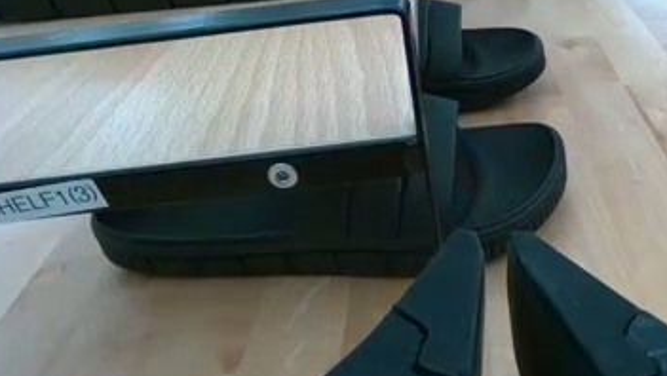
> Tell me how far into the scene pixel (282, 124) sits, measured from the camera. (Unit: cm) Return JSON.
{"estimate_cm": 16.6}
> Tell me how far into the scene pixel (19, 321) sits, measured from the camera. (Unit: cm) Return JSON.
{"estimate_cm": 36.1}
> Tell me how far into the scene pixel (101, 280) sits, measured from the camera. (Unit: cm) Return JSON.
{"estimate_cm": 37.5}
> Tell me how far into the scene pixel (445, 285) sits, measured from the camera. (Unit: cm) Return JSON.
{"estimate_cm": 8.2}
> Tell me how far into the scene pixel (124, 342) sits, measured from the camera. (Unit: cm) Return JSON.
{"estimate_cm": 32.9}
